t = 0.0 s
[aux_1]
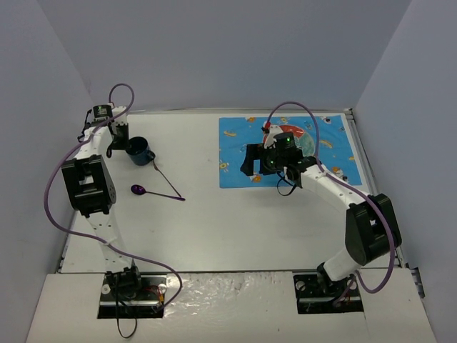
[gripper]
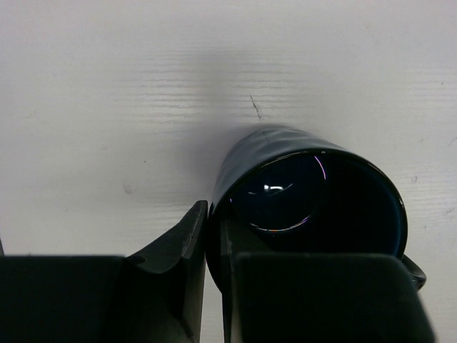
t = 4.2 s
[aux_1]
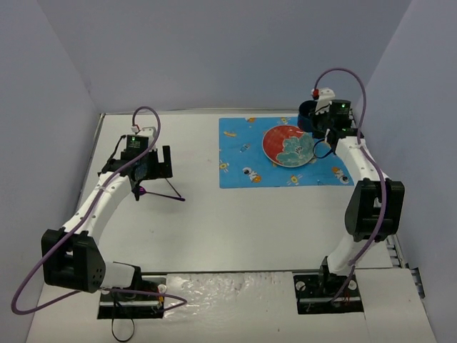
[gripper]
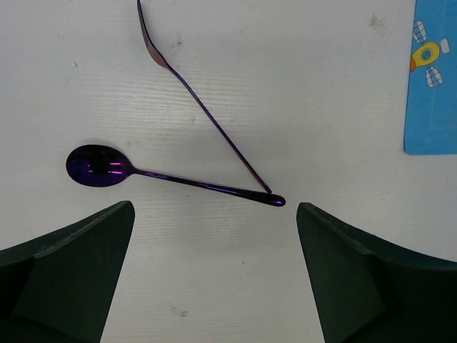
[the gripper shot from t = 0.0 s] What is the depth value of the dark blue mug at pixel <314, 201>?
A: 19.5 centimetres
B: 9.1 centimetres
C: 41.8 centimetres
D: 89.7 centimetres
A
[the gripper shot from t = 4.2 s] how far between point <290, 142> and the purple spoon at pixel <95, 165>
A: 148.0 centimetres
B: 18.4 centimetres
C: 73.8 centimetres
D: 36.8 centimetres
B
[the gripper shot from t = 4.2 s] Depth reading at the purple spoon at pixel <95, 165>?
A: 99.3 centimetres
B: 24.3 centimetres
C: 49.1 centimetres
B
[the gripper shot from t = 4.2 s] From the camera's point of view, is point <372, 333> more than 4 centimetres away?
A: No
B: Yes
B
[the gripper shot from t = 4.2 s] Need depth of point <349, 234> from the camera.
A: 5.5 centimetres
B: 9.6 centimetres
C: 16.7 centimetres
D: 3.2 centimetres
B
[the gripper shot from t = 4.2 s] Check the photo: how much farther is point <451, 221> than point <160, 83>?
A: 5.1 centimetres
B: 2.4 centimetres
A
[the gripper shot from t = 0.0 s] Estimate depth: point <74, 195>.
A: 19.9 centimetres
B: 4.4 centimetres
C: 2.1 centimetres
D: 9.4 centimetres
A
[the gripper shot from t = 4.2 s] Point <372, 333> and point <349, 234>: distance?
3.1 centimetres
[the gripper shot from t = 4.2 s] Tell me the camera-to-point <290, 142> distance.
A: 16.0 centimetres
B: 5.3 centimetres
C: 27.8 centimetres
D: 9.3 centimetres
C
